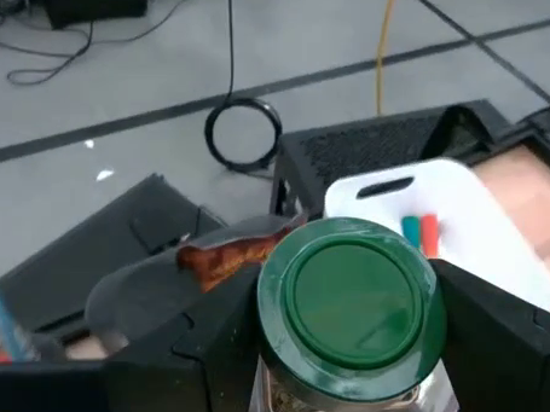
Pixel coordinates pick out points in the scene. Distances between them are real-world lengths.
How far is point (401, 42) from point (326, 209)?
2.24 m

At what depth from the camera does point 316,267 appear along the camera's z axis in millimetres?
93

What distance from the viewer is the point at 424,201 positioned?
0.35 m

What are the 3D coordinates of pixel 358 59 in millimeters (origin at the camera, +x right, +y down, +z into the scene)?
(447, -781, 2056)

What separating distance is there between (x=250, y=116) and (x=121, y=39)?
822 millimetres

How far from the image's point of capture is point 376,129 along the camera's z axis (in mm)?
865

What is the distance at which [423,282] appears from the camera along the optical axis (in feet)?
0.29

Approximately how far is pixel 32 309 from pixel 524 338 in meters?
0.73

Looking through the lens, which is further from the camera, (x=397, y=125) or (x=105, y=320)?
(x=397, y=125)

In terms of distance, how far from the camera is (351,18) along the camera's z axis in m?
2.30

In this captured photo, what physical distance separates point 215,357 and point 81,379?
3.1cm

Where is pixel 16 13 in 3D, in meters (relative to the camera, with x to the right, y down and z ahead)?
(-1.246, -0.930, 1.979)

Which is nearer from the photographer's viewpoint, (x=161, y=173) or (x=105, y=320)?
(x=105, y=320)

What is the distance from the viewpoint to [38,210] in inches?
52.19

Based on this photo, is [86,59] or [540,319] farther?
[86,59]

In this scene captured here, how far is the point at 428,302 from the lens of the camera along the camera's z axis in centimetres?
8.7

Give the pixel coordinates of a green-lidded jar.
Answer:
(347, 301)

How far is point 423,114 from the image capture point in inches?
36.11
